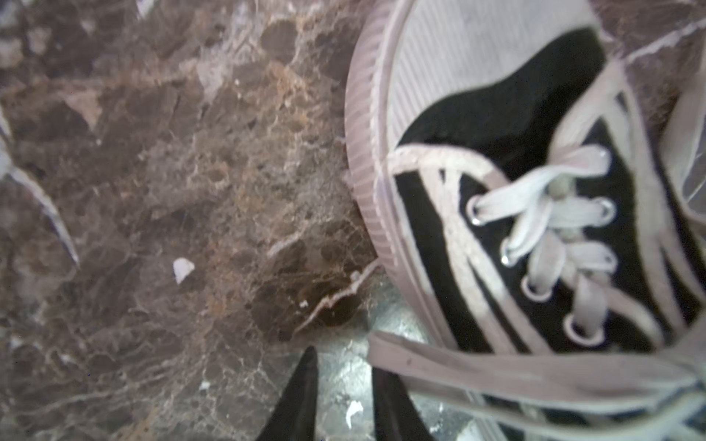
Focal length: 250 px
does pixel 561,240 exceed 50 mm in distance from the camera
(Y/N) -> Y.
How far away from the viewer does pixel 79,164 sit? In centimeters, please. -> 10.5 cm from the camera.
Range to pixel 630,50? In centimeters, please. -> I'd estimate 11.7 cm.
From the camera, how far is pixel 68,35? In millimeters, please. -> The camera is 101 mm from pixel 68,35.
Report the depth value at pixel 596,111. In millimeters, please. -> About 74 mm.
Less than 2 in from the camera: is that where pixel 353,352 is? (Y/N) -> N.
